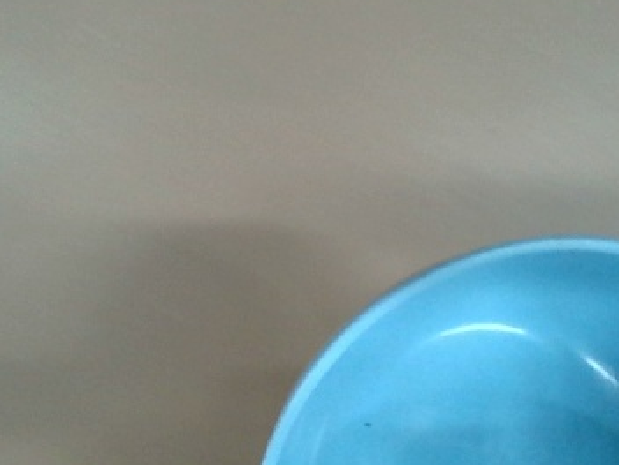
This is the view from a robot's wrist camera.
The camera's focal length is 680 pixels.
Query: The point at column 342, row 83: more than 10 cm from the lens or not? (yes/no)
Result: yes
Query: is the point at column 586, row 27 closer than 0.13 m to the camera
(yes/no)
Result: no
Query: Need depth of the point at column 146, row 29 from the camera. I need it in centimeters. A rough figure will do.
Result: Its depth is about 27 cm.
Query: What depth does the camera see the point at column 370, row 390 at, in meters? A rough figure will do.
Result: That's 0.18 m.
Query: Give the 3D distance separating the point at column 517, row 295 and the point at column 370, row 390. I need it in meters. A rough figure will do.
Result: Around 0.05 m, point to point.
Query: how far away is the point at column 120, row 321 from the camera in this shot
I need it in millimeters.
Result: Roughly 284 mm.
